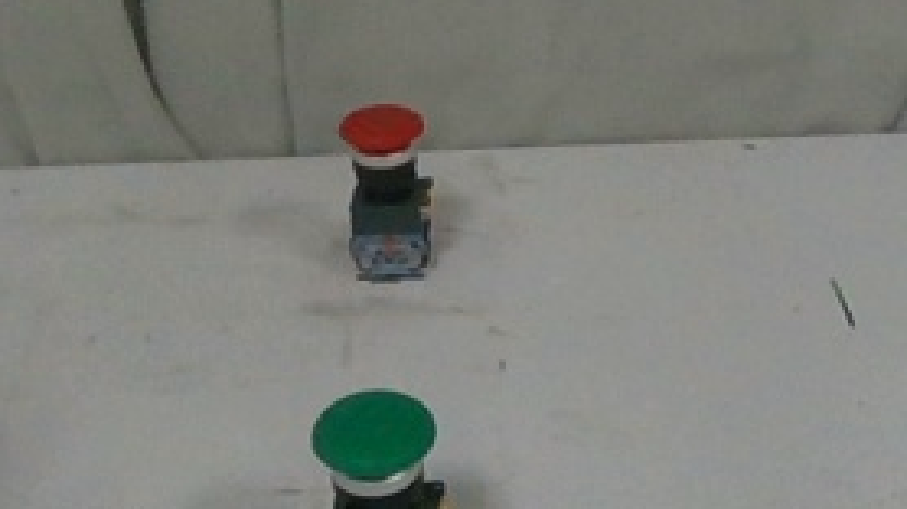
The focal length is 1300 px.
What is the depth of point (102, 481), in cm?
49.8
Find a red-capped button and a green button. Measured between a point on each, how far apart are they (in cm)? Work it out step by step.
Red-capped button: pixel (376, 132), depth ≈ 57.2 cm
Green button: pixel (376, 435), depth ≈ 40.1 cm
Offset in the image plane ≈ 10.8 cm
Depth offset = 57.2 − 40.1 = 17.1 cm
Straight-line distance = √(offset in the image plane² + depth offset²) = √(10.8² + 17.1²) = 20.2 cm
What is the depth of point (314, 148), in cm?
70.6
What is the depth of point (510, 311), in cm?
58.5
